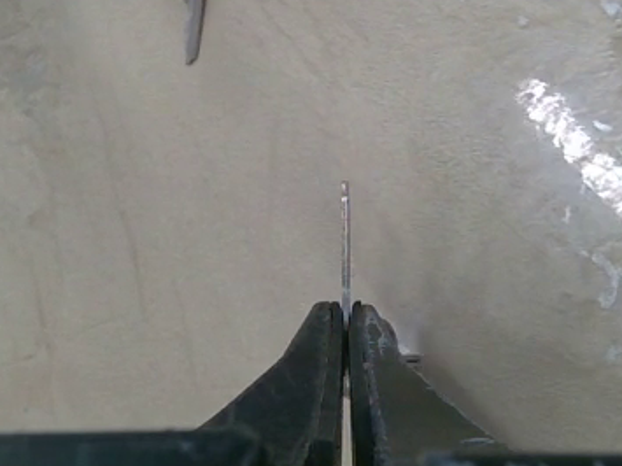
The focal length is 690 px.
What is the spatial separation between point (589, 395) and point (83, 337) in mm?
157

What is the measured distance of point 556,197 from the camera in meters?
0.162

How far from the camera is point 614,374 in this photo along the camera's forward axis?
0.487ft

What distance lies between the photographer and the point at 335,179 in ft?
0.633

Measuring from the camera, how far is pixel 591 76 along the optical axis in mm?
163

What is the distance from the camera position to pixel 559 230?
0.160 metres

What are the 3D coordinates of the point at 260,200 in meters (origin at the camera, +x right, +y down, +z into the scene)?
(-0.015, -0.010, 0.204)

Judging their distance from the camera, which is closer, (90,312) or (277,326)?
(277,326)

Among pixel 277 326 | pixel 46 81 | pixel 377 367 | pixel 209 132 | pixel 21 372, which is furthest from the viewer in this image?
pixel 46 81

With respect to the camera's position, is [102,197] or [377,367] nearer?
[377,367]

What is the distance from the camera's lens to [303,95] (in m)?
0.204

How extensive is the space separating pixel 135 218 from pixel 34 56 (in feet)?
0.292

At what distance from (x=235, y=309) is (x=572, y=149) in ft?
0.335

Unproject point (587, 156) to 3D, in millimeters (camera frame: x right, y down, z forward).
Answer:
(66, -18, 160)

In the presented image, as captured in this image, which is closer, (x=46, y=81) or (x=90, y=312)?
(x=90, y=312)

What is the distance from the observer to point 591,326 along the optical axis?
153 mm

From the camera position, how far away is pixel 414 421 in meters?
0.083

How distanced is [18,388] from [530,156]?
0.184 meters

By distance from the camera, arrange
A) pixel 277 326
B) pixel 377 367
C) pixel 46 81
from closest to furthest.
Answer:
1. pixel 377 367
2. pixel 277 326
3. pixel 46 81

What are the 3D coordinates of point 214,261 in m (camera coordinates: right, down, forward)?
(-0.028, 0.009, 0.208)

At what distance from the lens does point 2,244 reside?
0.257 m

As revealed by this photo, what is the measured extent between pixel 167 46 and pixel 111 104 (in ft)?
0.094

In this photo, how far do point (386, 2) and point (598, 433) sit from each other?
12.7 centimetres
